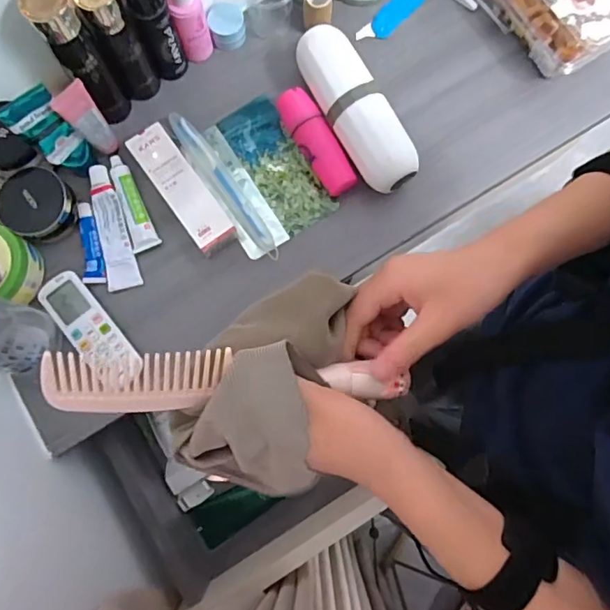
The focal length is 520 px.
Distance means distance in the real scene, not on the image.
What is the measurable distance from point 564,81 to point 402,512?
1.852 feet

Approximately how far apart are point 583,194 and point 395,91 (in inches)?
13.73

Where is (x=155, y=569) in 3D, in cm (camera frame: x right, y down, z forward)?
(-17.0, 30.1, 59.5)

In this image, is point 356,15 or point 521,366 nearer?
point 521,366

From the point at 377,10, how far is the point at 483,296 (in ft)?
1.642

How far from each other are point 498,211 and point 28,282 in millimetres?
539

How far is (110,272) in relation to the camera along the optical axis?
582 mm

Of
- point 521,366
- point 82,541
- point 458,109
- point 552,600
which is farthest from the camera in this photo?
point 458,109

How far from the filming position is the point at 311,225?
59.8cm

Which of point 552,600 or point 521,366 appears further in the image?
point 521,366

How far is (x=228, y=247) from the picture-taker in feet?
1.946

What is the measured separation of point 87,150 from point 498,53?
19.74 inches

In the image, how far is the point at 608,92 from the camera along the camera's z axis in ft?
2.046

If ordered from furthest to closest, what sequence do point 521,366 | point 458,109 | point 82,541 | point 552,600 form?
point 458,109 → point 82,541 → point 521,366 → point 552,600

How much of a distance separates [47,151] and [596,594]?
1.993 ft

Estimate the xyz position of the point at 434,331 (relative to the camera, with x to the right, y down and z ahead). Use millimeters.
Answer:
(79, 16, 317)

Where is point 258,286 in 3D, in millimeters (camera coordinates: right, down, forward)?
(-53, -22, 590)

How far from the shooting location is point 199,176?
0.584 meters

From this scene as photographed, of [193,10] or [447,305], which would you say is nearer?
[447,305]

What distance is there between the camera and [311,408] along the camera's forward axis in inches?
11.83

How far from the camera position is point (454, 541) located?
0.954 ft

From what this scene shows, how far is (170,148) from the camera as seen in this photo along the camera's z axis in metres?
0.583

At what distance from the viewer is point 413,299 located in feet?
1.073
